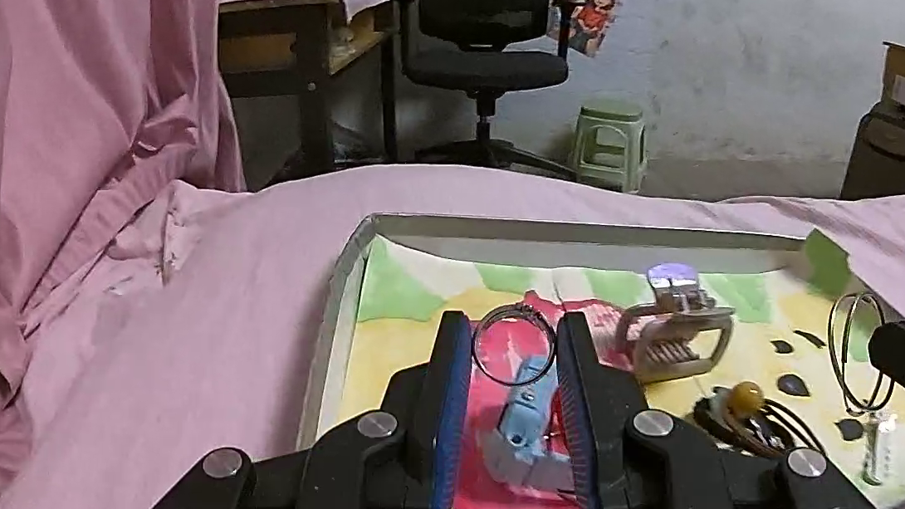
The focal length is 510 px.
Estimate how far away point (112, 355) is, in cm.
21.0
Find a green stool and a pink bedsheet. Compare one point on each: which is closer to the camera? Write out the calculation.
Green stool: pixel (610, 126), depth ≈ 187.9 cm
Pink bedsheet: pixel (181, 347), depth ≈ 22.9 cm
Depths: 22.9 < 187.9
Closer: pink bedsheet
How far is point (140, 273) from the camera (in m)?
0.479
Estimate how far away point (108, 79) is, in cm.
52.8
